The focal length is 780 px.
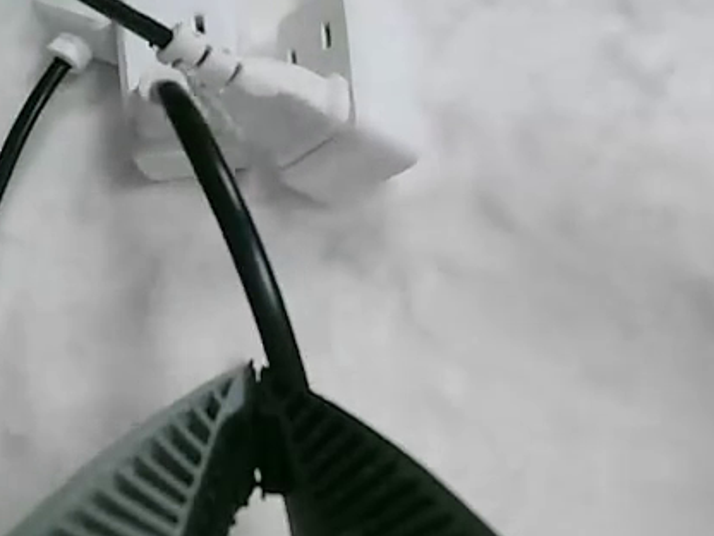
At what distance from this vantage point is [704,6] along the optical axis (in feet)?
0.595

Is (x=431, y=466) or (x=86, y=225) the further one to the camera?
(x=86, y=225)

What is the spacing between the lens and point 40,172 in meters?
0.182

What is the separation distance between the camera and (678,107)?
0.175 m

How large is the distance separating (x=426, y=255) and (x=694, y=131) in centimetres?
6.3

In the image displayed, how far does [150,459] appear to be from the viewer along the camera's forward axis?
99mm

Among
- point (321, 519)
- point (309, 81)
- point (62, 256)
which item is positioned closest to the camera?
point (321, 519)

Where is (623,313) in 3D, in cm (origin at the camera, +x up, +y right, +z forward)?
(-0.9, 5.3, 16.2)

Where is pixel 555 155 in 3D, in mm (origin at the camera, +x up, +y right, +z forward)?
(25, 43, 173)

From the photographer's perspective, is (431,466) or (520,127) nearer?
(431,466)

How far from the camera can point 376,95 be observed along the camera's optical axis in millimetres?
158

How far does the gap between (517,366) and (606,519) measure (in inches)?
1.22

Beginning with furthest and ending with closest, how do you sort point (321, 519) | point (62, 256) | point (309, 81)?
point (62, 256) → point (309, 81) → point (321, 519)

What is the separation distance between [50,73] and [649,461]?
0.509 ft

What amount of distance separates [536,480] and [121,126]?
0.121 metres

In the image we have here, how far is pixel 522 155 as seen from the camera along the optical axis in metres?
0.174

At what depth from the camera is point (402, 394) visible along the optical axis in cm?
16.0

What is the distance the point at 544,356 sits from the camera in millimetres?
161

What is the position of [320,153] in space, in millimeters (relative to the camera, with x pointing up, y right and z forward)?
(24, -8, 161)

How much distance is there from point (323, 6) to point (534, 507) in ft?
0.369

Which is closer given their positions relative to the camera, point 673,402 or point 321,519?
point 321,519

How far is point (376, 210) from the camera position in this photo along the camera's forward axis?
17.2cm
